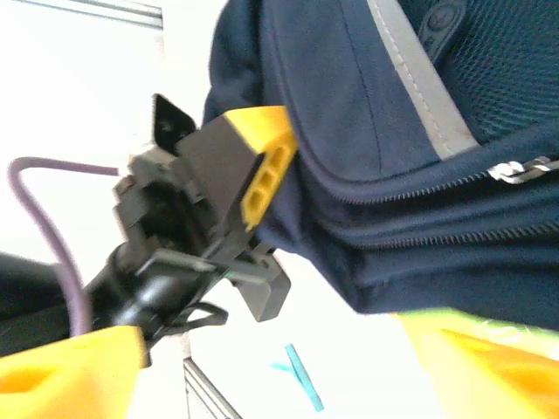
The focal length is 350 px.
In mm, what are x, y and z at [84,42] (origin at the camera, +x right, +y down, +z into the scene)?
(-356, -310, 623)

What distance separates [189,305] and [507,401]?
6.04 inches

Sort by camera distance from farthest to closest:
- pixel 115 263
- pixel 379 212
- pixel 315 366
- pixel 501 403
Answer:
pixel 315 366 → pixel 115 263 → pixel 379 212 → pixel 501 403

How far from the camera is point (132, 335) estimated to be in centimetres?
9.0

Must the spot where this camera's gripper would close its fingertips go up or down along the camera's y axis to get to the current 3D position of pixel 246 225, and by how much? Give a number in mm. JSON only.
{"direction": "up", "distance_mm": 29}

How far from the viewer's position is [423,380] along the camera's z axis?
0.25m

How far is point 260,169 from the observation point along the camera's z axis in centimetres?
16.0

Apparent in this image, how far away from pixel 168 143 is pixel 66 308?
109 millimetres

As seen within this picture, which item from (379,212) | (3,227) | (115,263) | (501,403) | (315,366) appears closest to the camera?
(501,403)

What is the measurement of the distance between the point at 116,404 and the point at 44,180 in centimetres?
64.6

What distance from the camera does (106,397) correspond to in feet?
0.25

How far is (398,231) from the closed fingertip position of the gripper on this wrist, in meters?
0.07

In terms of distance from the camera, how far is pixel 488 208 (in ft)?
0.35

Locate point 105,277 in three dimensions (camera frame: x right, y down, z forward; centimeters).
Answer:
(-9.6, 3.6, 18.8)

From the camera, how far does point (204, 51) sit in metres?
0.50

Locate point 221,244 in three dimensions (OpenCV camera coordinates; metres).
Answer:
(-0.027, 0.015, 0.161)

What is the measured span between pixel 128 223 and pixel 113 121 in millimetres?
588

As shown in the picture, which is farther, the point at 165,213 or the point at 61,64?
the point at 61,64

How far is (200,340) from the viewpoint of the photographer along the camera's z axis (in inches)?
25.86

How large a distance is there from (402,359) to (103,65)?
689 millimetres

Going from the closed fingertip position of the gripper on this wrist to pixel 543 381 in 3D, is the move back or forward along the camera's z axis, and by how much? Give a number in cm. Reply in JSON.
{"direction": "back", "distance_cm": 2.3}

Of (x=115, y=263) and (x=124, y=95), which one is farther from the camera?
(x=124, y=95)

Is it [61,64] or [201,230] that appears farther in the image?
[61,64]

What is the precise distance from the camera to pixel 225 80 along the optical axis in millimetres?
215

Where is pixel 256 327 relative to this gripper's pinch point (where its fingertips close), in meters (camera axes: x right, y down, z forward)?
(-0.032, 0.120, 0.370)

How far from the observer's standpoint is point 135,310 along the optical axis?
0.585ft

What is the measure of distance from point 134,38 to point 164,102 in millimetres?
561
